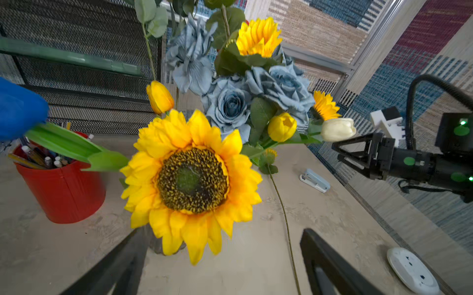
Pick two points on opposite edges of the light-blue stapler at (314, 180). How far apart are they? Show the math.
Real size ≈ 10.7 cm
Edges: (303, 173), (327, 190)
Size in pixels = √((327 − 303)² + (190 − 173)²) = 29 px
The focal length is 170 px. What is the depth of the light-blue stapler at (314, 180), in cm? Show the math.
Distance = focal length × real size ÷ size in pixels = 170 × 10.7 ÷ 29 = 62.7 cm
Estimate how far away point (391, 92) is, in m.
0.62
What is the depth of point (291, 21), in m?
0.55
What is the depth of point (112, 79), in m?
0.48
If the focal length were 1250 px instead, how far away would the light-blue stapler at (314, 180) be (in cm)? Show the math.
Distance = focal length × real size ÷ size in pixels = 1250 × 10.7 ÷ 29 = 461.2 cm
